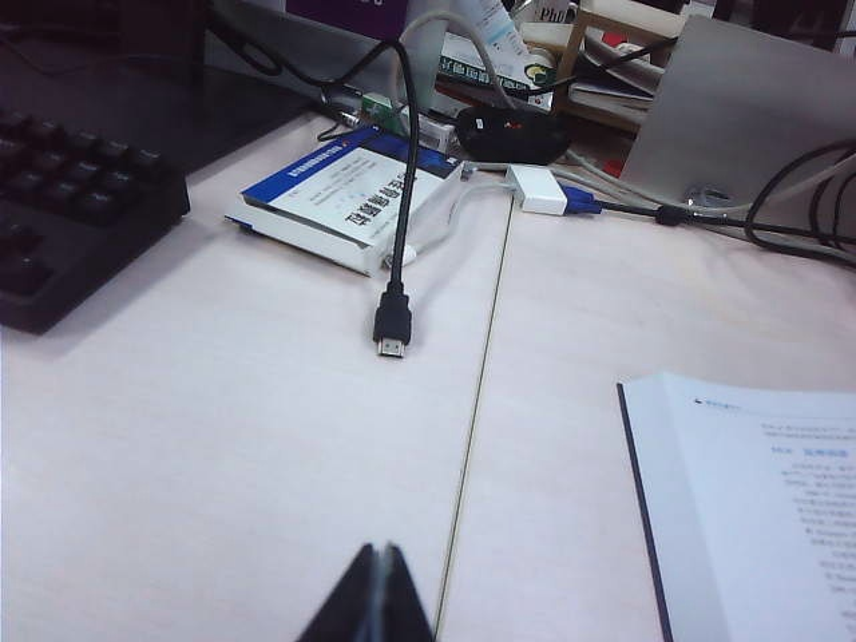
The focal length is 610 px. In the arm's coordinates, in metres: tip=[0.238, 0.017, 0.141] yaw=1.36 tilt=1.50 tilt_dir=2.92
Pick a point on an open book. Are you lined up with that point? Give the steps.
Open book: pixel (763, 523)
Going straight down, the gripper lands: below the picture
Error right in the picture: about 0.181 m
Error up in the picture: about 0.128 m
Picture right, in the arm's axes = (cos(yaw), sin(yaw)) = (cos(1.36), sin(1.36)) = (0.209, 0.978)
Picture up, in the arm's axes = (-sin(yaw), cos(yaw)) = (-0.978, 0.209)
Move = error right * picture right + error up * picture up = 0.181 * (0.209, 0.978) + 0.128 * (-0.978, 0.209) = (-0.087, 0.204) m
Goal = tip + move = (0.238, 0.017) + (-0.087, 0.204) = (0.151, 0.221) m
Distance to move = sqrt((-0.087)^2 + 0.204^2) = 0.222 m
Lined up (within 0.02 m)? 0.222 >= 0.02, so no
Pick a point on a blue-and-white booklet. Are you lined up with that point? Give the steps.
Blue-and-white booklet: pixel (351, 199)
Going straight down, the gripper lands: below the picture
Error right in the picture: about -0.041 m
Error up in the picture: about 0.333 m
Picture right, in the arm's axes = (cos(yaw), sin(yaw)) = (cos(1.36), sin(1.36)) = (0.209, 0.978)
Picture up, in the arm's axes = (-sin(yaw), cos(yaw)) = (-0.978, 0.209)
Move = error right * picture right + error up * picture up = -0.041 * (0.209, 0.978) + 0.333 * (-0.978, 0.209) = (-0.334, 0.029) m
Goal = tip + move = (0.238, 0.017) + (-0.334, 0.029) = (-0.096, 0.046) m
Distance to move = sqrt((-0.334)^2 + 0.029^2) = 0.335 m
Lined up (within 0.02 m)? 0.335 >= 0.02, so no
